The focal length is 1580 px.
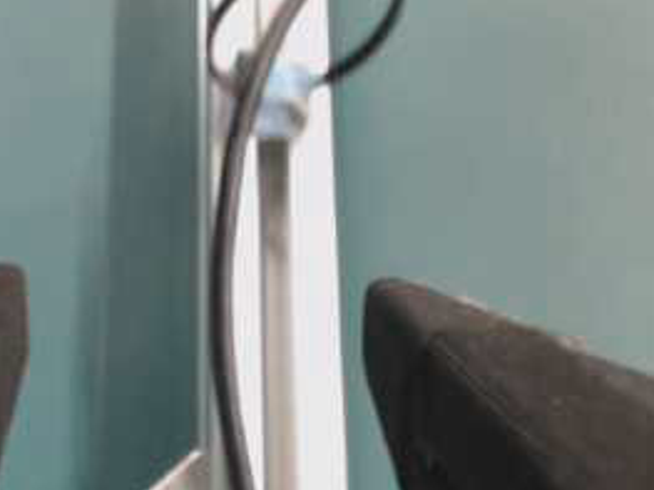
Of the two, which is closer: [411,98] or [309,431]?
[309,431]

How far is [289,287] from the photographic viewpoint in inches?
14.56

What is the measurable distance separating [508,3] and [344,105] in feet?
0.204

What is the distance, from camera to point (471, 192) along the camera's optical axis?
422 mm

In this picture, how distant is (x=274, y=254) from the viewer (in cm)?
37.4

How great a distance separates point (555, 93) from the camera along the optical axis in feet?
1.453

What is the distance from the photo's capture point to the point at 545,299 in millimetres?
412

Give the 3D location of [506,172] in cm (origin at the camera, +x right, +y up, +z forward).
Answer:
(4.7, 1.9, 42.8)

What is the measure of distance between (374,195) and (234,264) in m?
0.062

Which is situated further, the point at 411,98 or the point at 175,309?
the point at 411,98

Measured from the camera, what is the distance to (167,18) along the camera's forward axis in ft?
1.393

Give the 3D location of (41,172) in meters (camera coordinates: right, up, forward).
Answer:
(-0.072, 0.018, 0.395)

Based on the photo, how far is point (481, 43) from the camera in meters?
0.445

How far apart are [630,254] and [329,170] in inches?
3.49

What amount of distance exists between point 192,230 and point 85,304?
0.034 m

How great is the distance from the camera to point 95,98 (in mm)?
409

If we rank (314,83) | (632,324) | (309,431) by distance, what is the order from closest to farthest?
(309,431) < (314,83) < (632,324)
